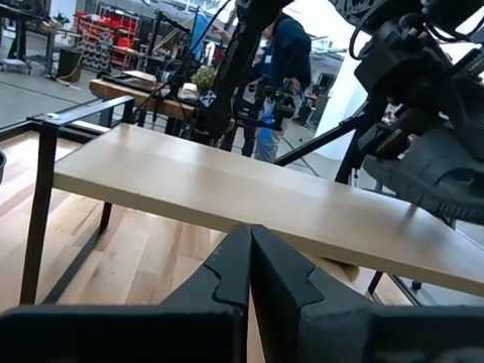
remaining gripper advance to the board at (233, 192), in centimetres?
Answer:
approximately 17.7 cm
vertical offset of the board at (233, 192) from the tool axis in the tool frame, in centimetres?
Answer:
down by 5.1 cm
